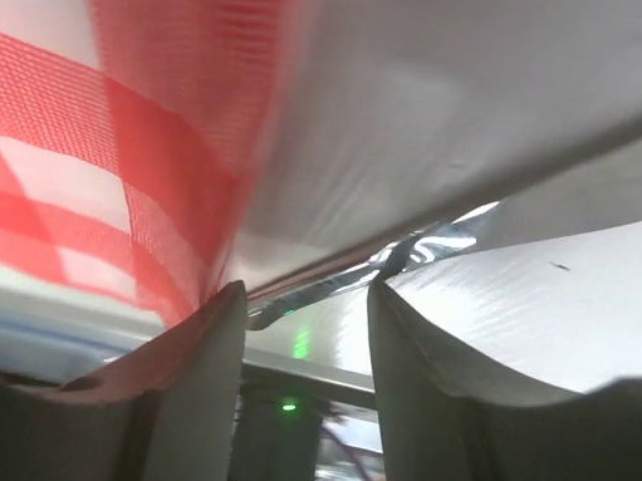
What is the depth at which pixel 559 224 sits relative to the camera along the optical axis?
101mm

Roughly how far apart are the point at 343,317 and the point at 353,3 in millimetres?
133

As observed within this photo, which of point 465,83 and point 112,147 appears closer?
point 465,83

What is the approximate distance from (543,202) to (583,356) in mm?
104

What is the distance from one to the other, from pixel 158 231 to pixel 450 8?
88mm

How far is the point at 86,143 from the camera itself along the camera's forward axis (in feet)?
0.298

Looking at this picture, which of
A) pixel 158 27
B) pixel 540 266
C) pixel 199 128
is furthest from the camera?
pixel 540 266

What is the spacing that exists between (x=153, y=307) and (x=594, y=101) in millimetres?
158

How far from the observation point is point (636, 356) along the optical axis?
0.535 feet

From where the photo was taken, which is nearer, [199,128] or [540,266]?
[199,128]

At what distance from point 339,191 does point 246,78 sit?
0.038 meters

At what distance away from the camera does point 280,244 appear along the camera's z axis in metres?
0.131

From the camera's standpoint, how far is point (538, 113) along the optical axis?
0.239 ft

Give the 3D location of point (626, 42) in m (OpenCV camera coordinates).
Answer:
(0.037, -0.024, 0.059)

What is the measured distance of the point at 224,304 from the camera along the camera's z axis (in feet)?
0.373

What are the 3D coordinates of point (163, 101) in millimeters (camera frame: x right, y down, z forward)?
(-25, -22, 75)

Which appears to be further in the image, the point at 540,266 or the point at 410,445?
the point at 540,266

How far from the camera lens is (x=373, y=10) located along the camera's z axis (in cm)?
6.1

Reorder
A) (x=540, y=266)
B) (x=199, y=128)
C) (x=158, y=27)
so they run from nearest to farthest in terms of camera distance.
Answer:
1. (x=158, y=27)
2. (x=199, y=128)
3. (x=540, y=266)

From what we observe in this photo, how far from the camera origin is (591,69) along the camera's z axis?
6.4cm

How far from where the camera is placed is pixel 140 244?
132 mm

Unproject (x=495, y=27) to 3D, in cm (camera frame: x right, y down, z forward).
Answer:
(2.2, -2.6, 6.1)
